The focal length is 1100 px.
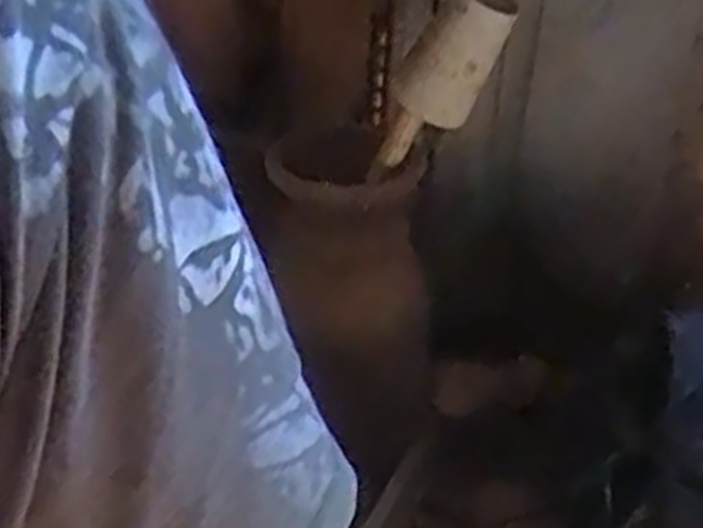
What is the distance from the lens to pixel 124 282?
0.255m

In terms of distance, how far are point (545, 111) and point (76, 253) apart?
2.912ft

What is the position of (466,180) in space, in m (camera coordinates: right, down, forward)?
(0.115, -0.084, 1.097)

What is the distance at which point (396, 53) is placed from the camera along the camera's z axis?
3.394ft

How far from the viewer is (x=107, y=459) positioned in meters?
0.273

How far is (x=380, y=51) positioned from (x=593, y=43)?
201 millimetres

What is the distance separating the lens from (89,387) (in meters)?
0.259

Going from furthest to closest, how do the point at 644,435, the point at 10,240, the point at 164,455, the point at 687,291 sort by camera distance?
1. the point at 687,291
2. the point at 644,435
3. the point at 164,455
4. the point at 10,240

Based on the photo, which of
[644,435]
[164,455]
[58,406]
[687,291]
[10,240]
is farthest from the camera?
[687,291]

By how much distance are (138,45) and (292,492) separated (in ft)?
0.448

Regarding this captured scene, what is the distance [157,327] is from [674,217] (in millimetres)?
852

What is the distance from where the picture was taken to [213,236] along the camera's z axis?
0.948 feet

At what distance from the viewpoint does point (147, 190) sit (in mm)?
257

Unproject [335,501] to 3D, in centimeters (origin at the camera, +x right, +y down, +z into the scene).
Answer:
(-0.5, 7.2, 33.8)

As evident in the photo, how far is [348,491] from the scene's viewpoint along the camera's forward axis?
0.343 metres

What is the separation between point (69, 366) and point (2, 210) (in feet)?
0.144

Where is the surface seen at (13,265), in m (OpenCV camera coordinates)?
(-0.069, 0.000, 0.229)

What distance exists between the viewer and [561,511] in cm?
88.6

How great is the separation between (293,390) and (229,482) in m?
0.035

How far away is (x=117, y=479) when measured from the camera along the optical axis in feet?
0.912

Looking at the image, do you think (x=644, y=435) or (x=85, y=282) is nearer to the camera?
(x=85, y=282)

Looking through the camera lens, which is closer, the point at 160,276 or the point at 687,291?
the point at 160,276

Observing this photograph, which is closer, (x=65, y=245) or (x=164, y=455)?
(x=65, y=245)
